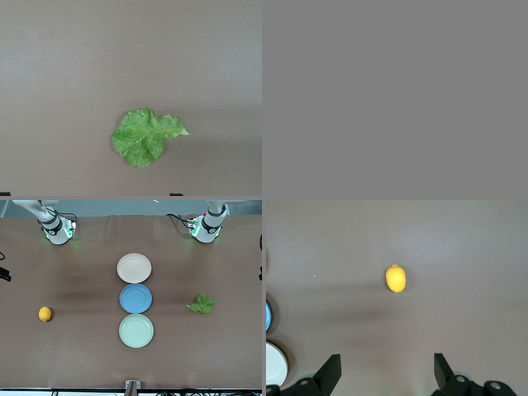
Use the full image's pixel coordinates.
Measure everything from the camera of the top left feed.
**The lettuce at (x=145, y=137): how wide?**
My estimate is 0.145 m.

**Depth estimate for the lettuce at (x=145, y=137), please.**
Roughly 0.601 m from the viewpoint.

